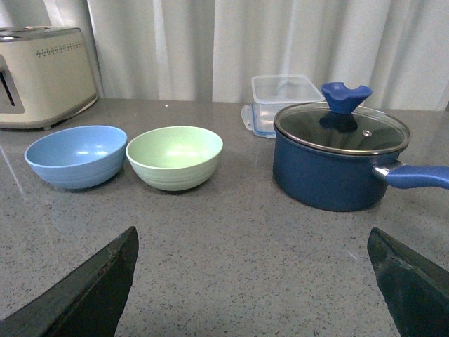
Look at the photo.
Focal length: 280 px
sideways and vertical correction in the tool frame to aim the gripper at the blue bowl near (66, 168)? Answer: left by 200 mm and down by 94 mm
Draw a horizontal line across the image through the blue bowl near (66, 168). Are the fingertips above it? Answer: no
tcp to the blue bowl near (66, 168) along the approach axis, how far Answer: 215 mm
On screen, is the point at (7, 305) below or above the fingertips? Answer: below
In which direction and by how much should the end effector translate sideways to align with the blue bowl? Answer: left by 200 mm
